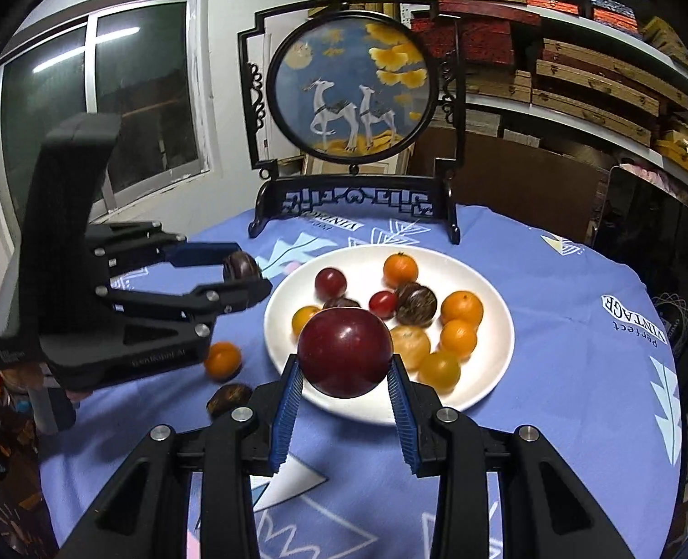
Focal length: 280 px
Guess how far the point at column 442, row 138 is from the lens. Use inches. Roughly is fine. About 41 inches from the camera.
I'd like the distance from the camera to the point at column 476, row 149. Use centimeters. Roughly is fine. About 97 centimeters.
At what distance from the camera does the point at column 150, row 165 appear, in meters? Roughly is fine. Around 1.05 meters.
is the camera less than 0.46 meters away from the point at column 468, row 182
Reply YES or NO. NO
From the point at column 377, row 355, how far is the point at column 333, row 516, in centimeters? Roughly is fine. That's roughly 14 centimeters.
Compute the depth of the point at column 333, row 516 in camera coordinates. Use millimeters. Roughly 144 millimeters.
